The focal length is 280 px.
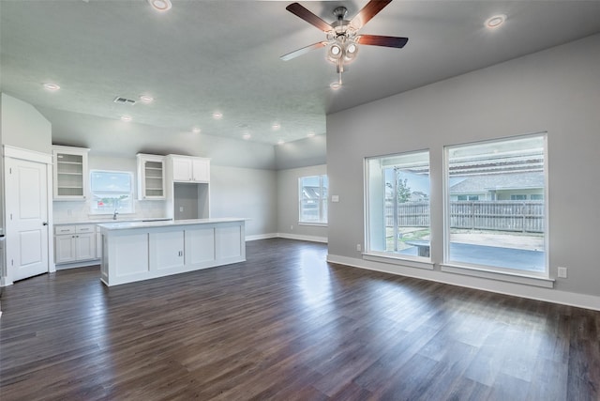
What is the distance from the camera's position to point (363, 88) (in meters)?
4.51

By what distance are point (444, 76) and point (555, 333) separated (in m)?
3.41

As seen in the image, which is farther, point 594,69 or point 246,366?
point 594,69

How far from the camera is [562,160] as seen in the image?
338cm

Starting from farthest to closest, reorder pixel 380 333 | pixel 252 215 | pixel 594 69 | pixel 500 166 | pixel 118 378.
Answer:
pixel 252 215 > pixel 500 166 > pixel 594 69 > pixel 380 333 > pixel 118 378

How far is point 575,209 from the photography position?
10.8 feet

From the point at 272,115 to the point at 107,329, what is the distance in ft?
14.8

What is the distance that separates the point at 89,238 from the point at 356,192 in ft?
18.6

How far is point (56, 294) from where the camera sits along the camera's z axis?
13.2ft

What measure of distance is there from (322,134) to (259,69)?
158 inches

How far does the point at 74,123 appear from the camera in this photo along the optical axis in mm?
5672

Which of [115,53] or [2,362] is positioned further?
[115,53]

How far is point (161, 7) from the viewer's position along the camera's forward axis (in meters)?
2.54

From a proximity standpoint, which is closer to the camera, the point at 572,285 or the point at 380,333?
the point at 380,333

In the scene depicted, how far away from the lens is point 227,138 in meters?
7.80

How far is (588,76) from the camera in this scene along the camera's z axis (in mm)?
3215

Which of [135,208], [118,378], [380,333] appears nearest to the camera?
[118,378]

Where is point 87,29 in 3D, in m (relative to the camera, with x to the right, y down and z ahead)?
(-2.17, -1.75, 2.87)

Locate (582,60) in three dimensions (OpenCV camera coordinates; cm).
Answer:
(327, -161, 324)

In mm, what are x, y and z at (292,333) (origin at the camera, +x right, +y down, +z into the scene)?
(-68, 1295, 2729)

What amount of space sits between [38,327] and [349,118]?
5.38 meters

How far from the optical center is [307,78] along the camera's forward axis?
4.09 metres

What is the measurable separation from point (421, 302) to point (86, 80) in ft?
18.0
